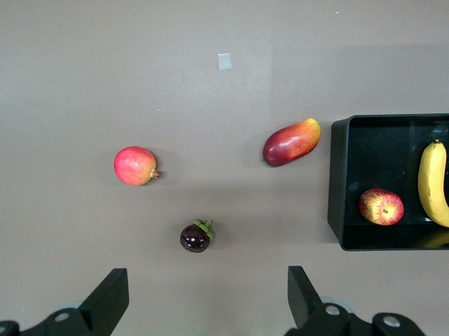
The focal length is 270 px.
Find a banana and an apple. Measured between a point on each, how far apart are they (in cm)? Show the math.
Banana: pixel (432, 166), depth ≈ 52.1 cm
Apple: pixel (381, 206), depth ≈ 50.4 cm
Offset in the image plane ≈ 13.4 cm
Depth offset = 52.1 − 50.4 = 1.7 cm
Distance = √(offset in the image plane² + depth offset²) = √(13.4² + 1.7²) = 13.5 cm
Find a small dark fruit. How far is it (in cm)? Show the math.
Pixel: (195, 238)
Edges: (180, 236), (212, 236)
Span in pixels = 212 − 180 = 32 px
True span ≈ 6.5 cm
Depth = focal length × true span / span in pixels = 270 × 6.5 / 32 = 54.8 cm
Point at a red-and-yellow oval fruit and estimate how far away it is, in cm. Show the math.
Pixel: (293, 141)
Edges: (263, 154), (320, 131)
Span in pixels = √((320 − 263)² + (154 − 131)²) = 61 px
True span ≈ 11.2 cm
Depth = focal length × true span / span in pixels = 270 × 11.2 / 61 = 49.6 cm
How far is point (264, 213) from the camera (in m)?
0.577
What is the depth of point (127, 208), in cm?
58.4
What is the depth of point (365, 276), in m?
0.599
